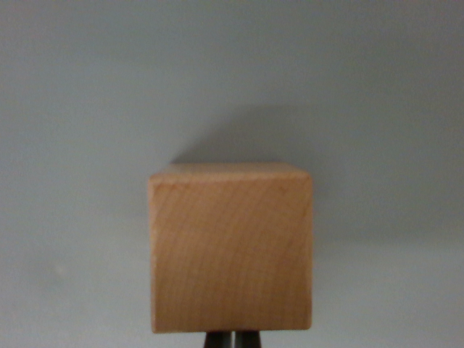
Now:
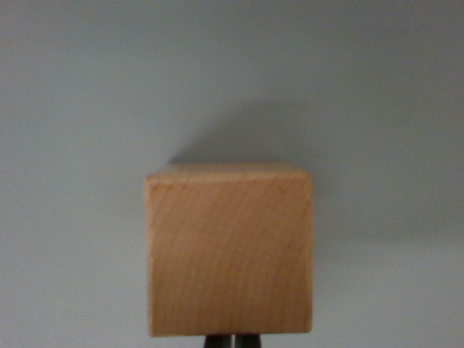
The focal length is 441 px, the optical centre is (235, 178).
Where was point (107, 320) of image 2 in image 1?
[103, 180]
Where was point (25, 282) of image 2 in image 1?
[18, 138]
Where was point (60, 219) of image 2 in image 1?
[53, 71]
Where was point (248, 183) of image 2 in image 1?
moved
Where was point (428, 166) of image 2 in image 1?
[432, 20]
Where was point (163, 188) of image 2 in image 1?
moved
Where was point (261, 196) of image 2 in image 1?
moved
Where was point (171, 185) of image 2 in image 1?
moved
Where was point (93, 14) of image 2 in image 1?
out of view
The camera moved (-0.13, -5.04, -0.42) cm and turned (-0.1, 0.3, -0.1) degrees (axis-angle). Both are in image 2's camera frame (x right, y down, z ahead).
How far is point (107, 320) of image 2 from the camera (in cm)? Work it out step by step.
Same point in image 1: (103, 180)
Lens distortion: small
Corrected for the turn = (103, 180) rotated by (0.1, -0.3, 0.1) degrees = (100, 179)
Parallax in y = 179 - 320 = -141 px
Pixels from centre = 179 - 178 = 1 px
Depth = (focal length * move down - pixels from centre * move ahead) / parallax = (441 * (-5.04) - 1 * (-0.42)) / (-141) = (-2222.64 - (-0.42)) / (-141) = -2222.22 / (-141) = 15.8 cm
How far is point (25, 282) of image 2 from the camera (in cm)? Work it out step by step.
Same point in image 1: (18, 138)
Lens distortion: small
Corrected for the turn = (18, 138) rotated by (0.1, -0.3, 0.1) degrees = (15, 137)
Parallax in y = 137 - 282 = -145 px
Pixels from centre = 137 - 178 = -41 px
Depth = (focal length * move down - pixels from centre * move ahead) / parallax = (441 * (-5.04) - (-41) * (-0.42)) / (-145) = (-2222.64 - 17.22) / (-145) = -2239.86 / (-145) = 15.4 cm
